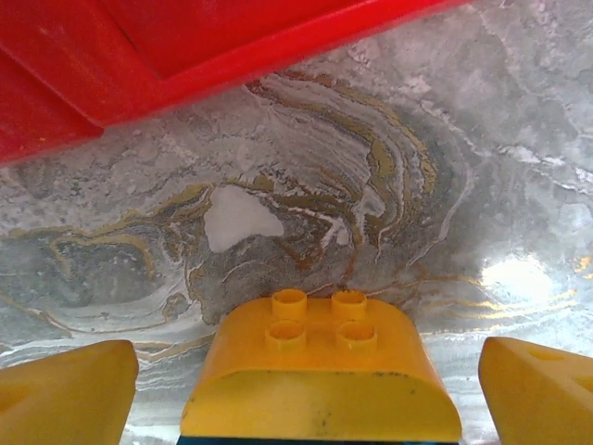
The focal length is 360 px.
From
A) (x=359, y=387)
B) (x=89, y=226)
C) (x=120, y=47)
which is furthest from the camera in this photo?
(x=89, y=226)

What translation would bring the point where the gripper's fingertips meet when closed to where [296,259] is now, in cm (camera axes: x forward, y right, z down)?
(1.0, -0.2, -2.5)

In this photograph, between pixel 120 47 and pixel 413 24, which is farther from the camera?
pixel 413 24

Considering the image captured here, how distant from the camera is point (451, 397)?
0.378ft

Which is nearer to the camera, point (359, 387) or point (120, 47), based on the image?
point (120, 47)

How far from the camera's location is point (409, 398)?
7.8 centimetres

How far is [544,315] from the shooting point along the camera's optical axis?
0.11m

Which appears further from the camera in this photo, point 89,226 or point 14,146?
point 89,226

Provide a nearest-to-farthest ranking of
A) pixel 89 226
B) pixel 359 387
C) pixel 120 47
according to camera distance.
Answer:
pixel 120 47 → pixel 359 387 → pixel 89 226

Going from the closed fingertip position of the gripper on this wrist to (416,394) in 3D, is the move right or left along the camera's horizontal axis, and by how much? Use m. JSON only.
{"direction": "right", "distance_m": 0.023}

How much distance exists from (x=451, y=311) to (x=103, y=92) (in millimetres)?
102

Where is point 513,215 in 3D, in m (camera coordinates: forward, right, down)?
(0.098, 0.058, -0.002)

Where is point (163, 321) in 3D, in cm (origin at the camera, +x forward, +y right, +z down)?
(11.0, -4.2, 3.0)

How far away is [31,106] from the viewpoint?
5.5 cm

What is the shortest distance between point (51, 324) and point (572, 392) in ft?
0.44

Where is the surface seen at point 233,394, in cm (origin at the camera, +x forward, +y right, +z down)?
(7.9, -1.5, 3.7)

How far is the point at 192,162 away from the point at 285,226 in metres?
0.03

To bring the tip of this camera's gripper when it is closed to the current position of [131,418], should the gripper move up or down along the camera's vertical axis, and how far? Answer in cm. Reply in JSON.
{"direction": "down", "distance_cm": 3.1}

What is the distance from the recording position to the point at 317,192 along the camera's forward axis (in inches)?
3.83

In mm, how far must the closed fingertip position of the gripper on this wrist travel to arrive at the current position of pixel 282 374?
17

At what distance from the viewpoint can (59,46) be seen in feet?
0.16

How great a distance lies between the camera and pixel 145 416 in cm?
12.0

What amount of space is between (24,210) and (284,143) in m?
0.08

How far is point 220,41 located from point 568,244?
10.3cm

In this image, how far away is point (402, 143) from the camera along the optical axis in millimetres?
93

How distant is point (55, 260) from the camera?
10.5 centimetres

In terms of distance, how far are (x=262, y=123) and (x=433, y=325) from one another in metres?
0.08
